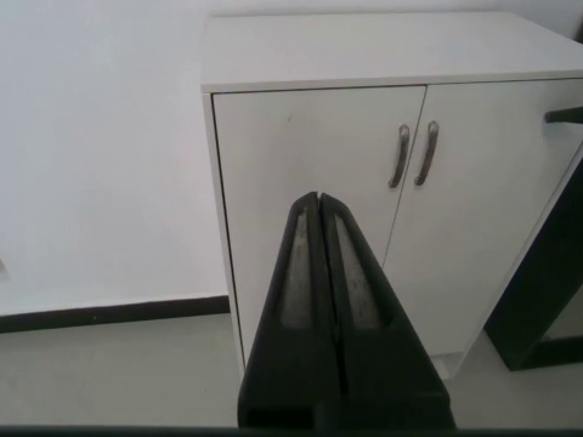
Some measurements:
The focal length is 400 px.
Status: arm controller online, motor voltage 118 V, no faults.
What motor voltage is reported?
The reported motor voltage is 118 V.
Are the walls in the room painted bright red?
No, the wall is white.
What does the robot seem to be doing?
It seems to be approaching a piece of furniture, perhaps to open a door.
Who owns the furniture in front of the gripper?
Can't tell from the photo.
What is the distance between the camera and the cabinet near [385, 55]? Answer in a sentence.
The cabinet near [385, 55] lies at roughly 45.6 cm from the camera.
